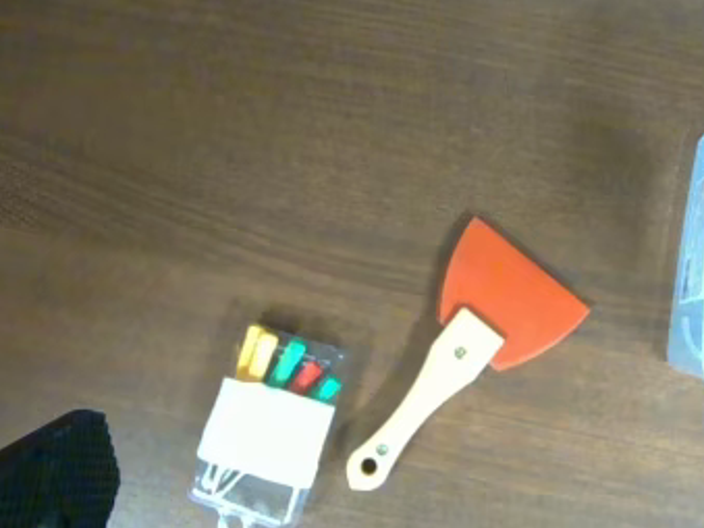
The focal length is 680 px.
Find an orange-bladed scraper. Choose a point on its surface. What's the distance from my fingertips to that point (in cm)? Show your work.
Where the fingertips would meet: at (430, 443), depth ≈ 9.5 cm
Orange-bladed scraper: at (511, 310), depth ≈ 43.7 cm
Forward = object depth − fingertip depth = 43.7 − 9.5 = 34.2 cm
Right of the fingertips ≈ 4.9 cm
Down from the fingertips ≈ 3.5 cm
Distance = √(forward² + right² + down²) = √(34.2² + 4.9² + 3.5²) = 34.7 cm
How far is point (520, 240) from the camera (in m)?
0.456
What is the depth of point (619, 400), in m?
0.432
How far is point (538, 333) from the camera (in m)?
0.435
